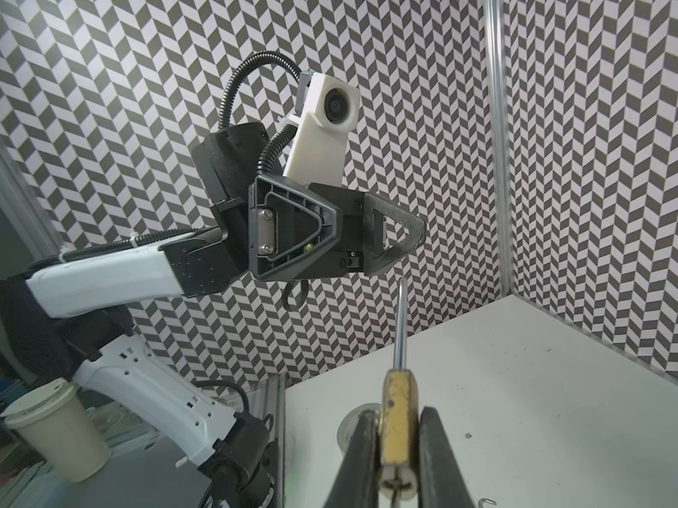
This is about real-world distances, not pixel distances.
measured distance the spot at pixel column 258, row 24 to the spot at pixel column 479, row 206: 65.9 cm
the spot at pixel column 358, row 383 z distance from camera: 66.8 cm
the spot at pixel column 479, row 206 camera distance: 78.3 cm
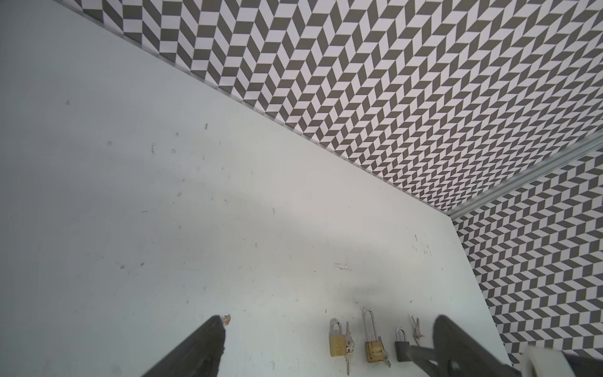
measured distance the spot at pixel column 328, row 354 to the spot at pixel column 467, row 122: 59.8 cm
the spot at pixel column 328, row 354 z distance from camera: 29.7 cm
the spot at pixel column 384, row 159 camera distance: 63.5 cm
